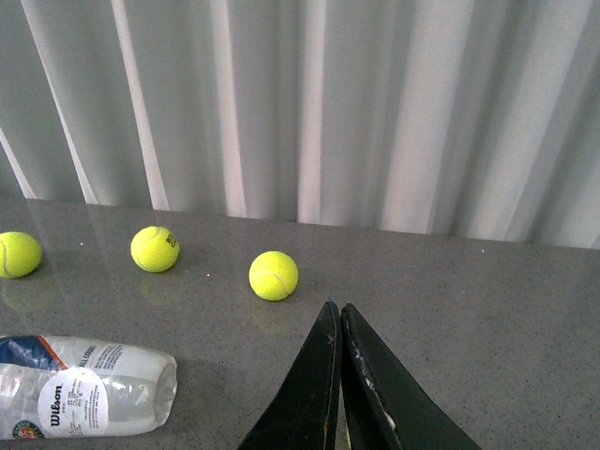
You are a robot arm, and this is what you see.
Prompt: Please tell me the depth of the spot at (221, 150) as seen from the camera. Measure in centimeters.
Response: 66.5 cm

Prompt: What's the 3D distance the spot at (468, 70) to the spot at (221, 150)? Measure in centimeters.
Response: 41.6 cm

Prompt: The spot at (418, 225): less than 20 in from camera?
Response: no

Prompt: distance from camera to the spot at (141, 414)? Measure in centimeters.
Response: 31.1 cm

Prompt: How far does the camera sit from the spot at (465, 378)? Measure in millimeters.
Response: 415 mm

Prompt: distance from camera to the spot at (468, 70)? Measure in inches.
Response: 21.6 in

